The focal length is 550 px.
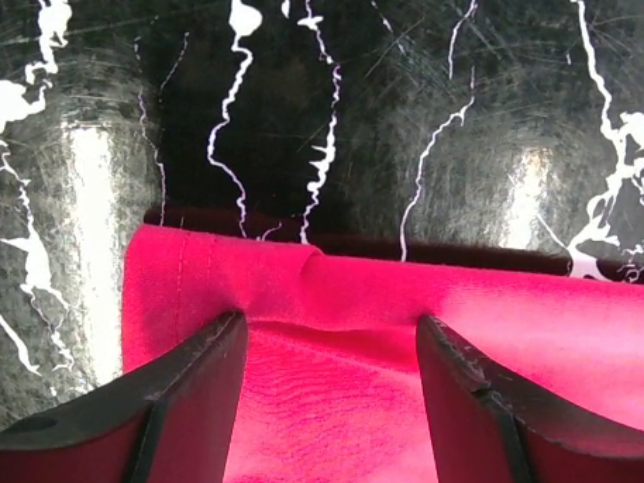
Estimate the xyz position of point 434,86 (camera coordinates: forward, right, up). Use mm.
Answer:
(137, 28, 39)

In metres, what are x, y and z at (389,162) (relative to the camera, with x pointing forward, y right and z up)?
(0.143, 0.018, 0.020)

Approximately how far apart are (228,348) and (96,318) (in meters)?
0.040

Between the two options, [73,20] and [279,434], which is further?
[279,434]

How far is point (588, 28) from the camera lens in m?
0.137

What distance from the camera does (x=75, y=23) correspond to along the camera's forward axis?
0.121m

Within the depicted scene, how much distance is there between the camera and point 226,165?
0.450 feet

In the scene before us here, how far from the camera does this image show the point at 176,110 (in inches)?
5.15

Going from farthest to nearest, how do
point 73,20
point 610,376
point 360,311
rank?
point 610,376, point 360,311, point 73,20

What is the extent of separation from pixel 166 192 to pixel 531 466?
0.342 feet

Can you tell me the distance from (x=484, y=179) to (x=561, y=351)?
5.5 centimetres

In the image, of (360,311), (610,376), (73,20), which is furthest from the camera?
(610,376)

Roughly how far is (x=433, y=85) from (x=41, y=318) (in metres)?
0.118

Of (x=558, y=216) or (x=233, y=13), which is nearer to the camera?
(x=233, y=13)

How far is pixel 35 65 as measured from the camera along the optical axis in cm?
12.3

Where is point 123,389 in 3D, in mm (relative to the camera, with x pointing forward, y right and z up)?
(91, -33, -25)

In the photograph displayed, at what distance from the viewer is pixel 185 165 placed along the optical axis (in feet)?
0.445

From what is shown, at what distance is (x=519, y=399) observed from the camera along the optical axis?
0.286 feet

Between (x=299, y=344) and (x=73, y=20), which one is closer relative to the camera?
(x=73, y=20)

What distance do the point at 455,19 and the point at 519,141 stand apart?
1.43 inches

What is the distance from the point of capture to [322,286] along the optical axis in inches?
5.48

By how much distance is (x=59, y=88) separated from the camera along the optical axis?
12.5 cm

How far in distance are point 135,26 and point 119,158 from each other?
3.0cm
